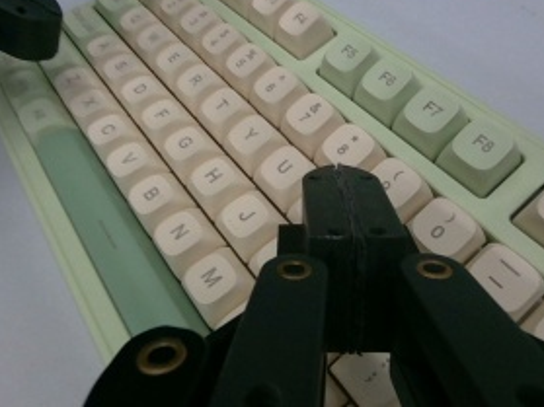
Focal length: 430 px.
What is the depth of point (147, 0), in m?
0.200
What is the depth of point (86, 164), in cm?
15.1
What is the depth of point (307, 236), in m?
0.076
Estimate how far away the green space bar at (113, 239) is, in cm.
12.6
